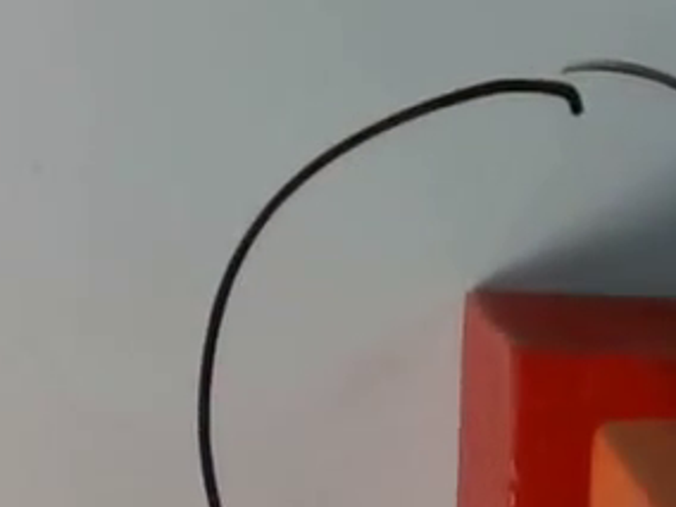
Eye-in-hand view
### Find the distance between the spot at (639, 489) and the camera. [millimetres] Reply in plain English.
The camera is separated from the spot at (639, 489) by 123 millimetres.

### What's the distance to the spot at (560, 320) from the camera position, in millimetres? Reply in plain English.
The distance from the camera to the spot at (560, 320) is 184 millimetres.

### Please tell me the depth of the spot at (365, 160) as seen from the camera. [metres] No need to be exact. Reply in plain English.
The range from the camera to the spot at (365, 160) is 0.21 metres.

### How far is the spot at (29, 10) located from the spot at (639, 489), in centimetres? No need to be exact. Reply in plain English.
Taking depth into account, the spot at (29, 10) and the spot at (639, 489) are 12 centimetres apart.

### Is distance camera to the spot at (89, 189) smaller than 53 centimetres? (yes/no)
Yes

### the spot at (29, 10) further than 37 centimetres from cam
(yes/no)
No

